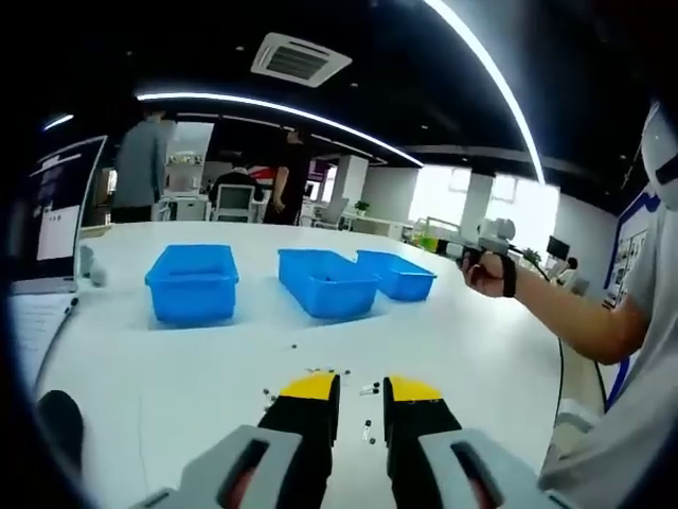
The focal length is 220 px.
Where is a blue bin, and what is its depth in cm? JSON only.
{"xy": [328, 294], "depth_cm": 29.4}
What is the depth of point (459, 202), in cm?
443.8
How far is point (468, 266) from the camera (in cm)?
37.6
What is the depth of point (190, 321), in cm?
21.0
